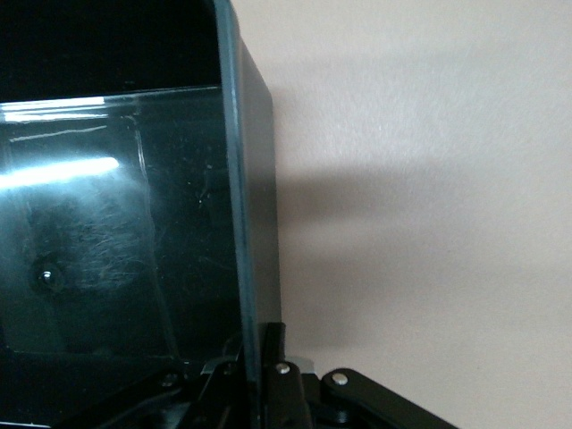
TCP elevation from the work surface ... 5.9 centimetres
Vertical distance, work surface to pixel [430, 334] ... 0.0 centimetres
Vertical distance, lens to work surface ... 20.9 centimetres
